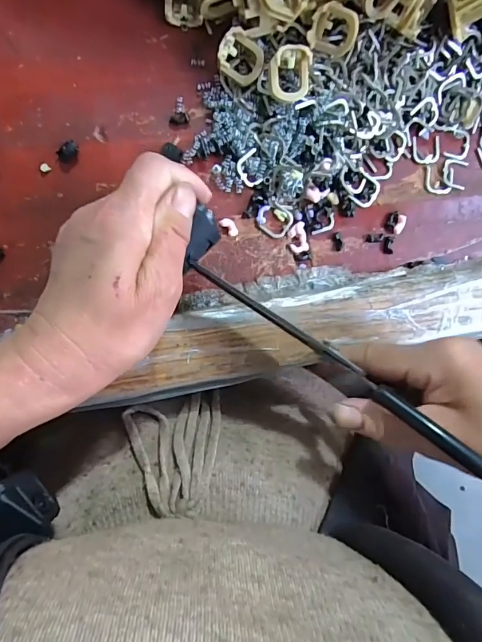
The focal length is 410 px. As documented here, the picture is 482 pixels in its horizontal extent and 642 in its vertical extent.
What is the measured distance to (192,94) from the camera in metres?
0.235

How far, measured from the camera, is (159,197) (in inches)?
7.18

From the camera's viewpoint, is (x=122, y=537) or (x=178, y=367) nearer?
(x=122, y=537)

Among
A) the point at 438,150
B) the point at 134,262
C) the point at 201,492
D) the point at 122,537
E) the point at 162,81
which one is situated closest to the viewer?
the point at 122,537

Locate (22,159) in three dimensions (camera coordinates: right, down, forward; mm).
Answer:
(-120, -88, 224)

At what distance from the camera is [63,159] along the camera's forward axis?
22.6 centimetres

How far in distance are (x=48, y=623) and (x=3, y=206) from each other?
0.203 metres

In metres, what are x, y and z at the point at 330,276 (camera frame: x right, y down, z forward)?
(0.056, -0.028, 0.257)

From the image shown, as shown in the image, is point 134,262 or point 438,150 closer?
point 134,262

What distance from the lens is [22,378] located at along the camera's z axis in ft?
0.537

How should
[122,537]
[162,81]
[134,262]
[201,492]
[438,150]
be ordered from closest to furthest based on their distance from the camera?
[122,537], [134,262], [201,492], [162,81], [438,150]

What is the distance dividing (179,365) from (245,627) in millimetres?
142

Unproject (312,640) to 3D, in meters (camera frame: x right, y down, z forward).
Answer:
(0.019, 0.087, 0.111)

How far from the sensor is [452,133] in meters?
0.262

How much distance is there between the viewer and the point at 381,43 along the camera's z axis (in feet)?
0.767

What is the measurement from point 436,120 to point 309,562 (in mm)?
260

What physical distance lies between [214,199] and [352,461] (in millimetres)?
188

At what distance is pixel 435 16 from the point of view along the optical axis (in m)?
0.229

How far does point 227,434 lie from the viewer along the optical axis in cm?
24.5

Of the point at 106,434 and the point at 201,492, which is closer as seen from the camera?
the point at 201,492

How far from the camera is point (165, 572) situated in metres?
0.127

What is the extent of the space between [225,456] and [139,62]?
0.226 m

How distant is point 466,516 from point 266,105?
1.169 ft
